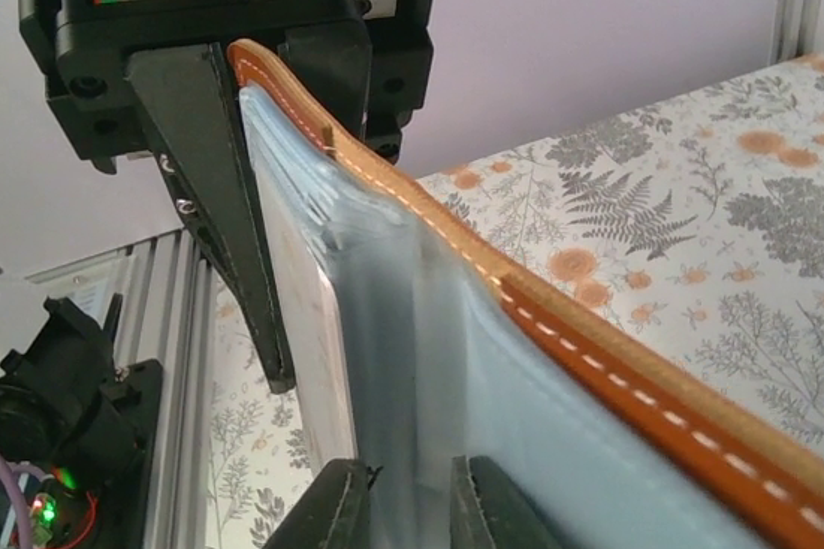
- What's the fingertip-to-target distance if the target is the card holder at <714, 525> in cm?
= 4.7
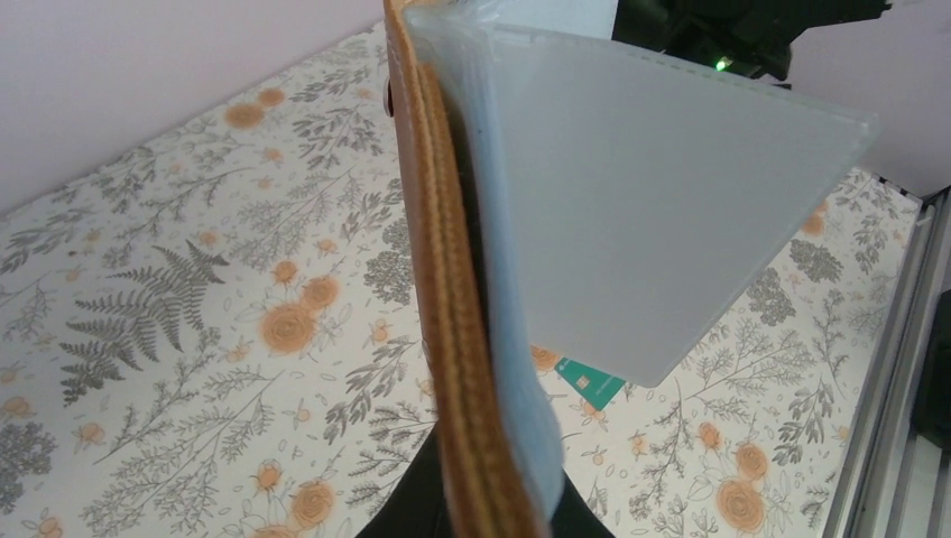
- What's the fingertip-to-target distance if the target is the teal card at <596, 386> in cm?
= 35.3
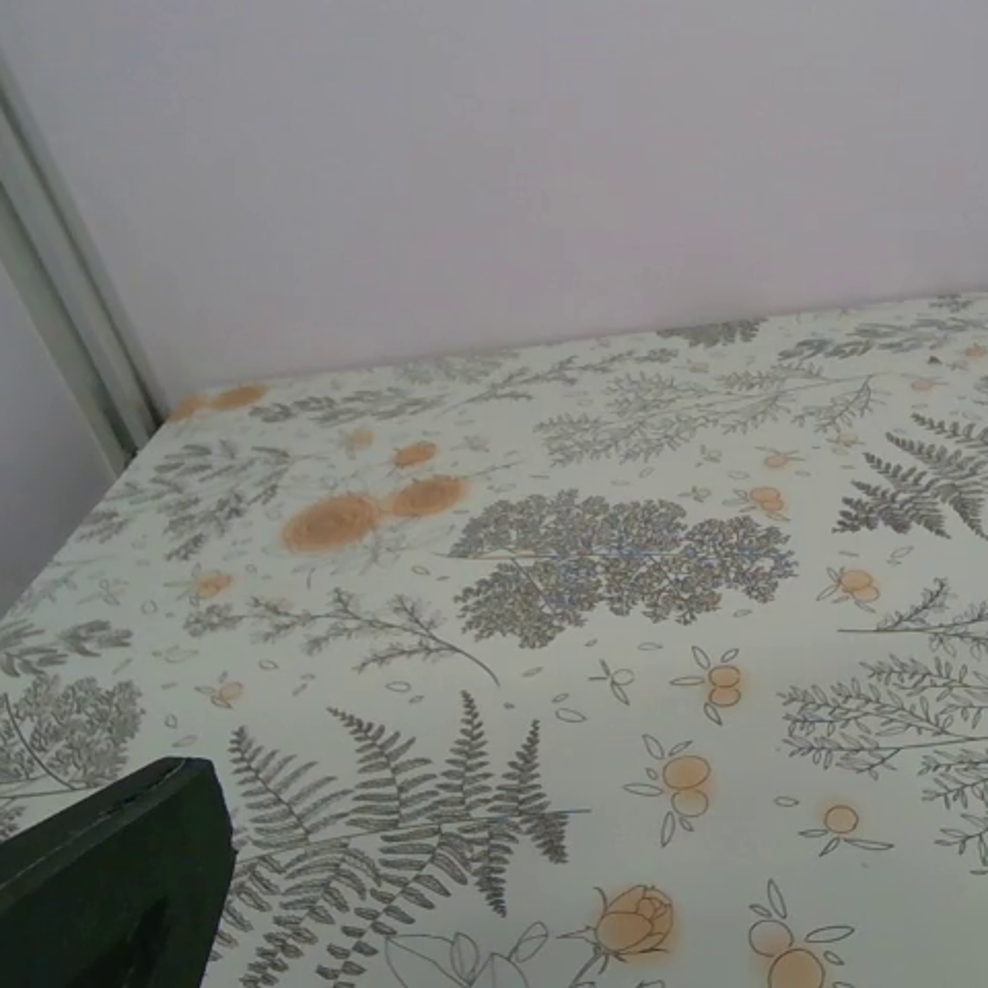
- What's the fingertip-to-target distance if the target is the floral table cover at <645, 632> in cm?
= 19.7
